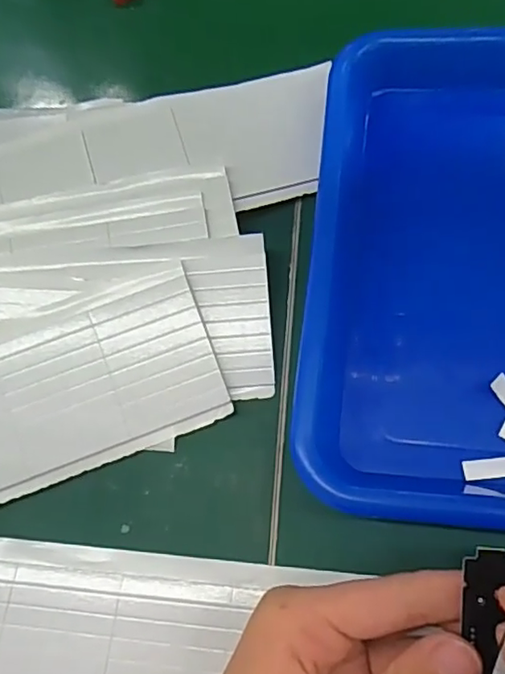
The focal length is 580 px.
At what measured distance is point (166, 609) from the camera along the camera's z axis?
0.827 feet

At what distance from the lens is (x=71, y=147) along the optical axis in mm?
317

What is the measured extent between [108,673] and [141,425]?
102mm

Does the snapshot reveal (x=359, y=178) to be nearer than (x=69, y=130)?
Yes

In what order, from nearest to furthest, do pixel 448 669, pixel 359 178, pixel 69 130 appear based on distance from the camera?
pixel 448 669 < pixel 359 178 < pixel 69 130

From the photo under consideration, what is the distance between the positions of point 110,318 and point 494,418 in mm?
183

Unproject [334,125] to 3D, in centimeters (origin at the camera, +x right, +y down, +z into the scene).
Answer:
(4.2, -10.8, 29.5)

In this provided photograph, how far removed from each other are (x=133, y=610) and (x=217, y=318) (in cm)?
13.3

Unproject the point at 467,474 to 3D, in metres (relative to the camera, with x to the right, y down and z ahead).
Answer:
(0.092, 0.059, 0.244)

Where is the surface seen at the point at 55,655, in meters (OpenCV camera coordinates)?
(-0.083, 0.134, 0.252)

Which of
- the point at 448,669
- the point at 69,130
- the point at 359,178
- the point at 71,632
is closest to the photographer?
the point at 448,669

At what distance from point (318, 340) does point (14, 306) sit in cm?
14.8

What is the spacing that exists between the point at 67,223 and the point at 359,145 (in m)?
0.15

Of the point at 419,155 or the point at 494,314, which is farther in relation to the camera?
the point at 419,155

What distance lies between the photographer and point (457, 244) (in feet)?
0.92

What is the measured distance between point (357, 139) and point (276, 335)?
0.11 meters

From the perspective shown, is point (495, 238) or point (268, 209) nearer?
point (495, 238)

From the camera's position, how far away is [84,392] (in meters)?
0.28

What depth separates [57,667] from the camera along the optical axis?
25.1cm

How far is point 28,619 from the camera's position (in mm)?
259

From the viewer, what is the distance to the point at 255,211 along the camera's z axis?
12.04 inches

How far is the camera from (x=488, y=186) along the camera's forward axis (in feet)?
0.95

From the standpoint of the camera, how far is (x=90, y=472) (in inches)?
10.93
